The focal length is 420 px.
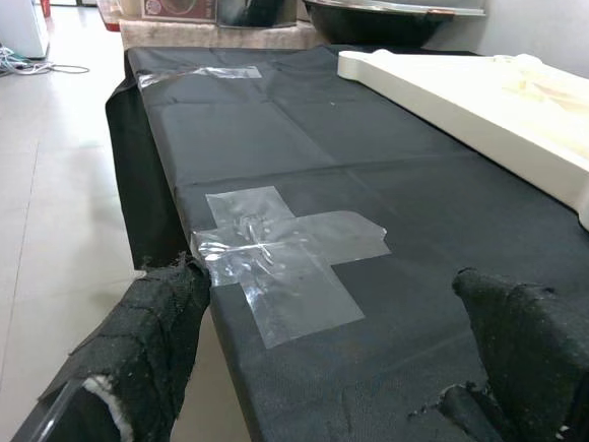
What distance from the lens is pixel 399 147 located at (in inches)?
17.13

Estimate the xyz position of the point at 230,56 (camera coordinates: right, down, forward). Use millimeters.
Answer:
(-115, -294, 747)

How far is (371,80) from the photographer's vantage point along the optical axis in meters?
0.617

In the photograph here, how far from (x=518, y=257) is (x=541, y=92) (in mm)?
431

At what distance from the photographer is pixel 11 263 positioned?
1.189m

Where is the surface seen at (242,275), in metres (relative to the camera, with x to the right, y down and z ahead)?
(-0.030, 0.032, 0.244)

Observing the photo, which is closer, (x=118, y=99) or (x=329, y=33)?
(x=118, y=99)

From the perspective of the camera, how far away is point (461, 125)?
1.486ft

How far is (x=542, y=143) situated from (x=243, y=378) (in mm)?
349

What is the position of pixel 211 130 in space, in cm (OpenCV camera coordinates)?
(-8.5, -9.3, 43.3)

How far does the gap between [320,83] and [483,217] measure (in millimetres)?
387

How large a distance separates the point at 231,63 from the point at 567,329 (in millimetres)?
706

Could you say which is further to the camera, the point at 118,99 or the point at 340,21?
the point at 340,21

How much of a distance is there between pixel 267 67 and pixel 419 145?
33.5cm

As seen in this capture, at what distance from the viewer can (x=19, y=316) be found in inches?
40.60

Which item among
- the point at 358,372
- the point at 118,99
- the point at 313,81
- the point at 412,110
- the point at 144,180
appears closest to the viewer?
the point at 358,372

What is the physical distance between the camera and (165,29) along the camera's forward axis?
1.027m

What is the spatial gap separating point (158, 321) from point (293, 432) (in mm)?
114

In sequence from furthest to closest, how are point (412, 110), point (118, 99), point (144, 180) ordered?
point (144, 180) > point (118, 99) > point (412, 110)

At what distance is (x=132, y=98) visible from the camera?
774mm

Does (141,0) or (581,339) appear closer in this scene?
(581,339)

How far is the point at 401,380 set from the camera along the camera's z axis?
185mm

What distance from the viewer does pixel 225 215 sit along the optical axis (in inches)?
11.78
